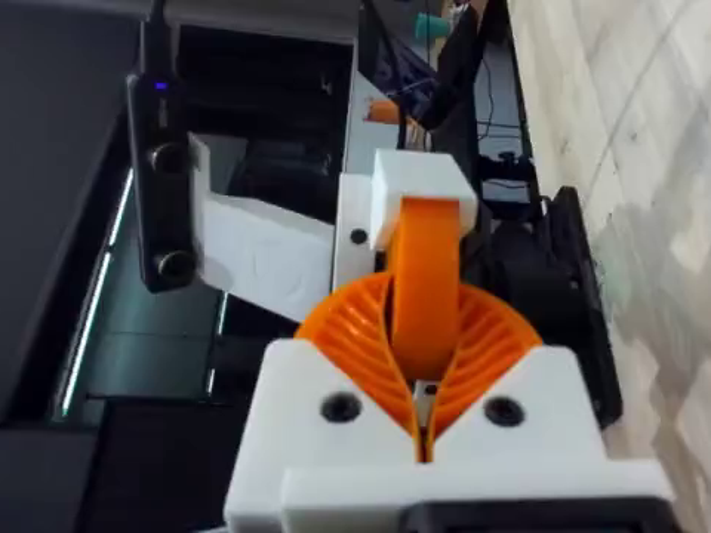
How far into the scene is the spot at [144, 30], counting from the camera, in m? 0.278
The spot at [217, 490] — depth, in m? 1.474
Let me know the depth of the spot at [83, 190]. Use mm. 2755
